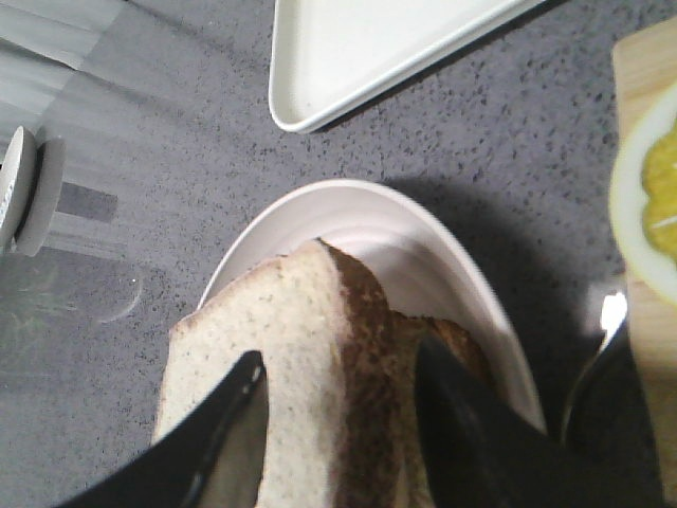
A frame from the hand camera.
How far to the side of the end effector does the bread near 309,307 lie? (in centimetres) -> Looks like 1.1 cm to the left.
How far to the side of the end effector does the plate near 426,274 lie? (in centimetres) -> Looks like 2.7 cm to the right.
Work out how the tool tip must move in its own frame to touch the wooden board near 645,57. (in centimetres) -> You'd move 7.2 cm to the right, 6.8 cm up and 3.8 cm forward.
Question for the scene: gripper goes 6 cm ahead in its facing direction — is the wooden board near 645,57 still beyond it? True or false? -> False.
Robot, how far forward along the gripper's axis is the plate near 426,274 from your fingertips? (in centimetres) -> About 6.1 cm, forward only.
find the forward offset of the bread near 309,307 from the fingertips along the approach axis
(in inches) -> Estimated 1.4 in.
